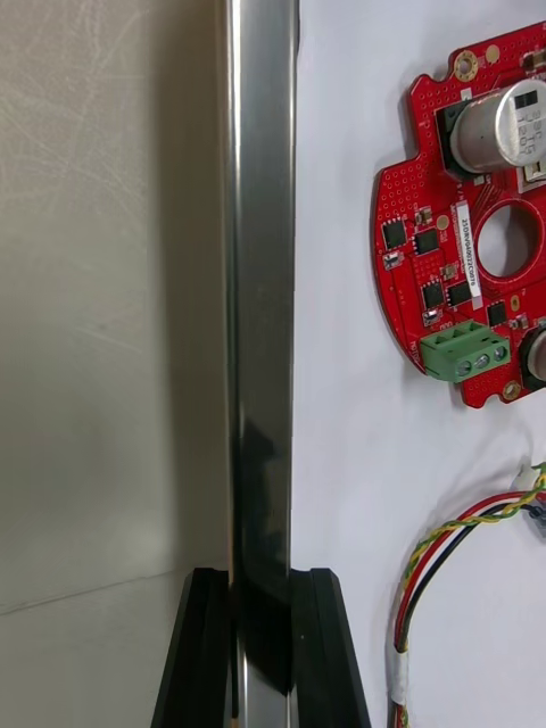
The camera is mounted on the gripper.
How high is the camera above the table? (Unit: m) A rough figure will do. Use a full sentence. The lens's height over the table is 0.10 m.
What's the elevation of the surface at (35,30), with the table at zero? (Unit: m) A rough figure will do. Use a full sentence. Relative to the table, the height of the surface at (35,30) is 0.00 m.
